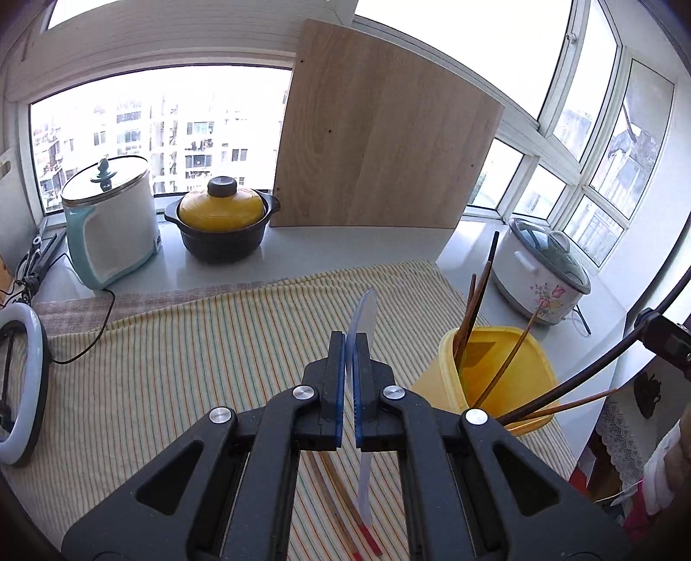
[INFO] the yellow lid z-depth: 35 cm
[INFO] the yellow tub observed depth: 25 cm
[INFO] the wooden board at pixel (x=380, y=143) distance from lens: 48 cm
